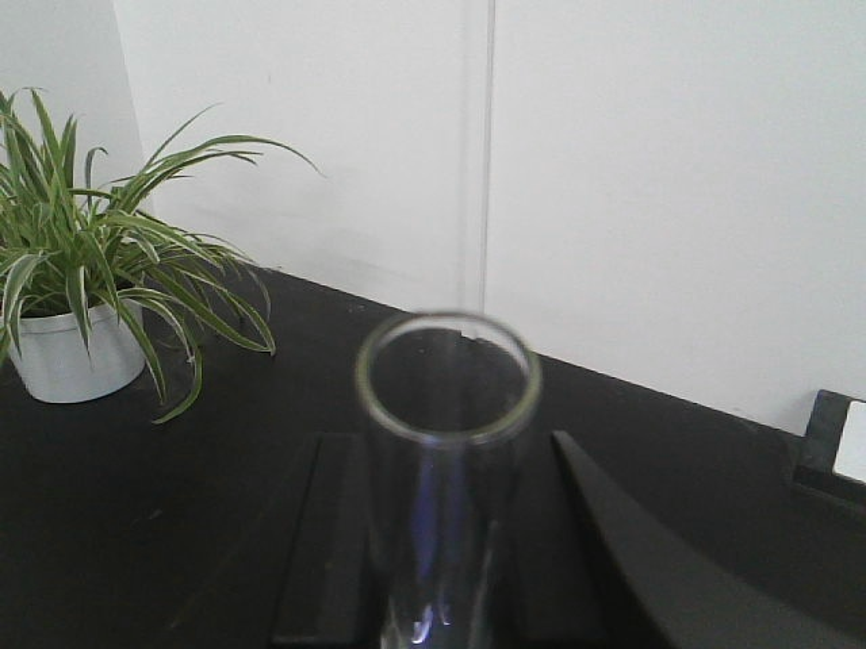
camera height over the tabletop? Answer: 0.488 m.
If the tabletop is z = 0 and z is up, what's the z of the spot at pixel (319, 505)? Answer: 0.417 m.
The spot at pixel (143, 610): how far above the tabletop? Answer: 0.000 m.
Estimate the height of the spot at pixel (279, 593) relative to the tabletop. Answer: 0.421 m.
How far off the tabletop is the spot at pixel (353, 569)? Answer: 0.419 m.
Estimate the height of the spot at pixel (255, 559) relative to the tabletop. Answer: 0.419 m.
